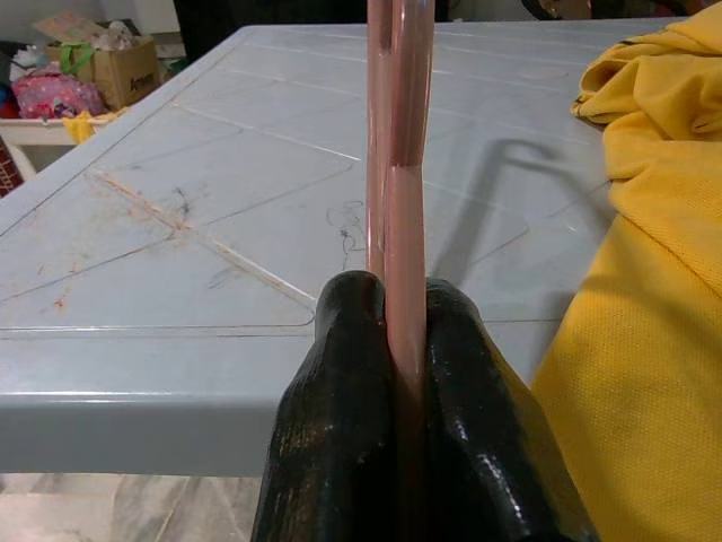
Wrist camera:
**Between pixel (405, 390) and pixel (237, 373), how much farther out is the latter?**
The depth of pixel (237, 373) exceeds that of pixel (405, 390) by 0.080 metres.

**How far from the camera would you say the pink bar at (394, 171) is?**
From where the picture was taken, the pink bar at (394, 171) is about 0.089 metres away.

**Pixel (521, 213) vs pixel (177, 340), which is nearer the lens?**
Of pixel (521, 213) and pixel (177, 340), nearest the camera position is pixel (177, 340).

